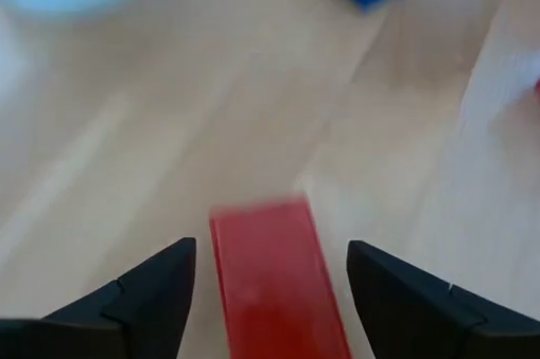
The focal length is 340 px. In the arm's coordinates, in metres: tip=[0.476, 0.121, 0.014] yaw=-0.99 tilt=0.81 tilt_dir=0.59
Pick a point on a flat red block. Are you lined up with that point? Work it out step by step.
Flat red block: pixel (276, 291)
Spot straight below the gripper: (269, 258)
Gap right in the image ≈ 0.002 m
Gap up in the image ≈ -0.011 m
Image right, in the arm's axes = (cos(yaw), sin(yaw)) = (cos(-0.99), sin(-0.99)) = (0.549, -0.836)
Image up, in the arm's axes = (-sin(yaw), cos(yaw)) = (0.836, 0.549)
Move = gap right × image right + gap up × image up = 0.002 × (0.549, -0.836) + (-0.011) × (0.836, 0.549) = (-0.008, -0.008) m
Target = tip + move = (0.476, 0.121) + (-0.008, -0.008) = (0.468, 0.113) m
Length of the move = √((-0.008)² + (-0.008)²) = 0.011 m
Lined up (within 0.02 m)? 0.011 < 0.02, so yes
